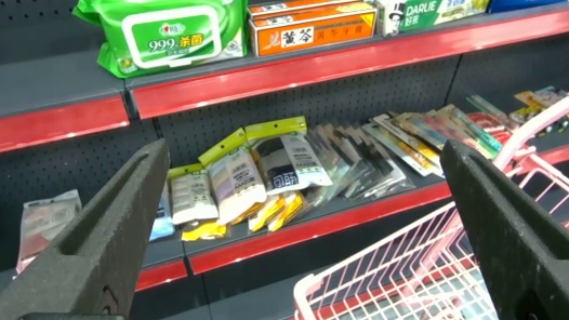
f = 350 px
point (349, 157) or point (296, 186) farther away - Point (349, 157).
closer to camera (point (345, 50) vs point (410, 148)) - Point (345, 50).
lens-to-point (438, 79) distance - 105.4 cm.
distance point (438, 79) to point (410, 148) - 25.5 cm.
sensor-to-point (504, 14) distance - 62.5 cm.
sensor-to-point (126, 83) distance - 47.0 cm.
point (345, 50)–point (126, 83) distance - 31.1 cm.
